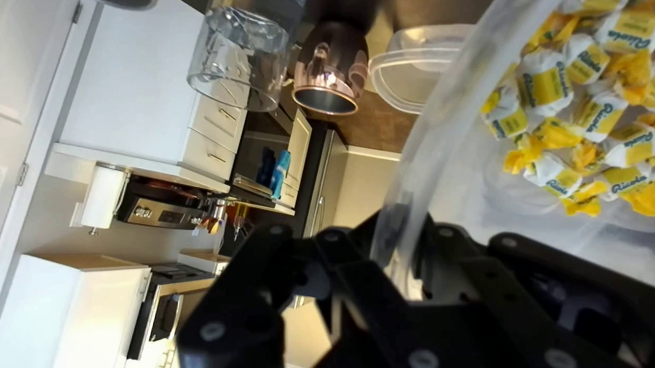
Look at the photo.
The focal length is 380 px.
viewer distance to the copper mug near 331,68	0.44 metres
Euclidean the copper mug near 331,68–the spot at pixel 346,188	3.23 metres
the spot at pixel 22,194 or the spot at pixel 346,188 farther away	The spot at pixel 346,188
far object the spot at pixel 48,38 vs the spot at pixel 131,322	The spot at pixel 131,322
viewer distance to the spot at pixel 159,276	2.08 metres
